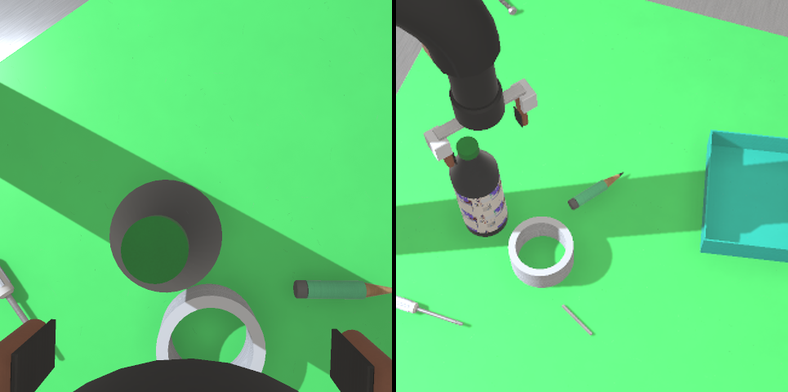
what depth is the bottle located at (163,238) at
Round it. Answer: 17 centimeters
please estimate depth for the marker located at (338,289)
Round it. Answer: 37 centimeters
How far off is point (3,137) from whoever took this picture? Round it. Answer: 39 centimeters
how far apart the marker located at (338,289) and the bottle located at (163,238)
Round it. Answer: 26 centimeters
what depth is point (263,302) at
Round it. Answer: 38 centimeters
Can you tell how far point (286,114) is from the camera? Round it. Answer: 39 centimeters
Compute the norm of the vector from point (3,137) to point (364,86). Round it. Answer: 37 centimeters
